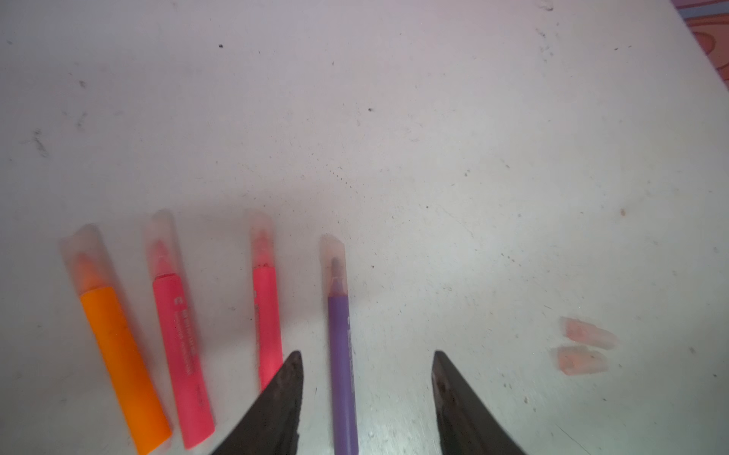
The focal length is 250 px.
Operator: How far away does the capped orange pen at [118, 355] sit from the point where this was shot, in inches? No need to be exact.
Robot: 6
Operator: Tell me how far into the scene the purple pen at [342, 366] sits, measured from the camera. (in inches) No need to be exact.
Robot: 7
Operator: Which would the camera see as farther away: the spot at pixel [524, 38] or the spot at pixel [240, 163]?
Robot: spot at pixel [524, 38]
